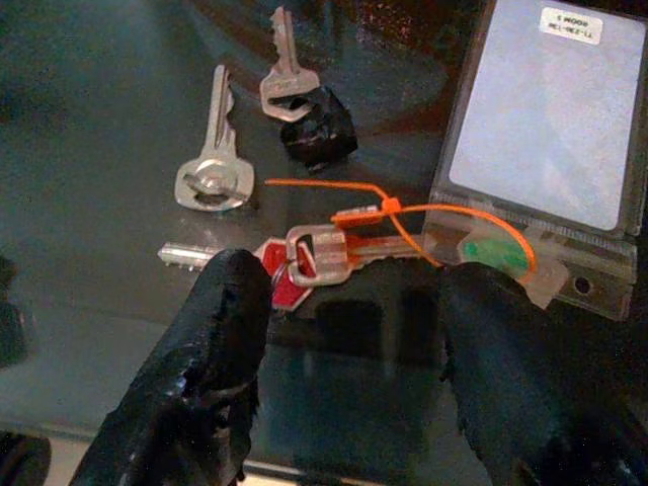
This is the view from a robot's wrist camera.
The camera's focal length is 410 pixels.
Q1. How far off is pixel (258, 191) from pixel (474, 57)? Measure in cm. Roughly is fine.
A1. 9cm

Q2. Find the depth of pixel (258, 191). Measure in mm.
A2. 144mm

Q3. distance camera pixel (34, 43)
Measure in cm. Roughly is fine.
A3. 16cm

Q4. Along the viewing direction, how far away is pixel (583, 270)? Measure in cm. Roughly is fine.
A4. 12cm

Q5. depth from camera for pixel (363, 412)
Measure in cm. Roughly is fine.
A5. 13cm

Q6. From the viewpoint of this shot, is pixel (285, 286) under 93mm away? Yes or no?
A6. No

